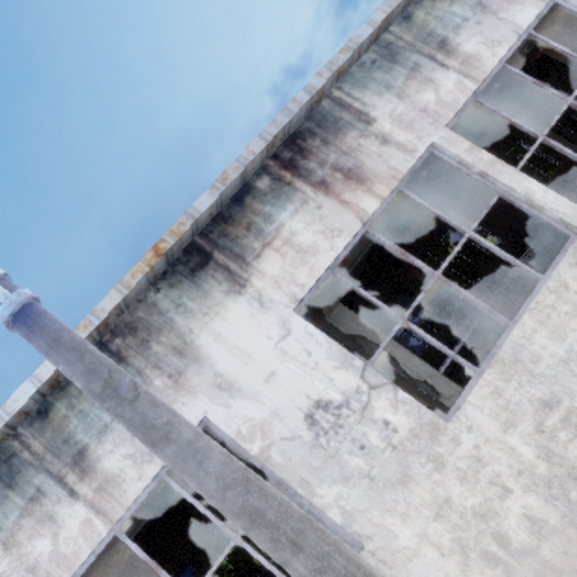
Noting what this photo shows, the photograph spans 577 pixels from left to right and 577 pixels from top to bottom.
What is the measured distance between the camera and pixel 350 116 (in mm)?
10145

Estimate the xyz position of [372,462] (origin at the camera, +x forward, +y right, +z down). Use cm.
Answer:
(789, 107, 231)

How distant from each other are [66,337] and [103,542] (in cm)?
488

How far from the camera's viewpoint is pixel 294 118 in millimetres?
9645

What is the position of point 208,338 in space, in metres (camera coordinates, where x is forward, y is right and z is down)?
(8.42, -1.18, 0.74)

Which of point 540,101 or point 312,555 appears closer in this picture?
point 312,555

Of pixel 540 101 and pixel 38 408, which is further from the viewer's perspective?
pixel 540 101

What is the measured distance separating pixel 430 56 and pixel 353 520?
773 cm

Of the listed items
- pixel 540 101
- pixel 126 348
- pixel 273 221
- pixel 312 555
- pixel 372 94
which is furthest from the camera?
pixel 540 101

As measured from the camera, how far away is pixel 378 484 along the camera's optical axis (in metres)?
7.78

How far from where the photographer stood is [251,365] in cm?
830

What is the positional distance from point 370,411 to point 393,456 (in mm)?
651

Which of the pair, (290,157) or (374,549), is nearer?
(374,549)

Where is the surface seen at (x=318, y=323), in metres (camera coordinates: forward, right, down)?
(12.22, 0.55, 0.75)

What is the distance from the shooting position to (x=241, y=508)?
3.28m

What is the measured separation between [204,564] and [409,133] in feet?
89.8

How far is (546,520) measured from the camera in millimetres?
7763

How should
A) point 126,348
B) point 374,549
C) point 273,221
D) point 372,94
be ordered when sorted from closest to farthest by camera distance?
point 374,549 → point 126,348 → point 273,221 → point 372,94

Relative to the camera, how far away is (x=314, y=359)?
8411 mm

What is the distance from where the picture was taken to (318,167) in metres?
9.71

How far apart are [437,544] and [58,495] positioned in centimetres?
490

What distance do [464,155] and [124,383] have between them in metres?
7.89

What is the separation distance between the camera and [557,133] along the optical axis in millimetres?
29849
